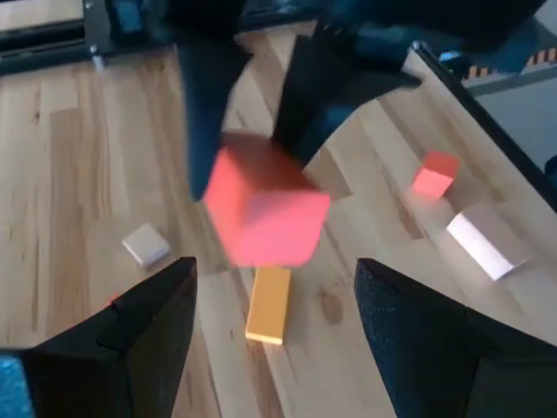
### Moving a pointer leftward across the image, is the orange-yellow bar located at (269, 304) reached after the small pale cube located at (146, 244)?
no

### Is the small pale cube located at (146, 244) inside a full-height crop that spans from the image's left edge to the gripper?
yes

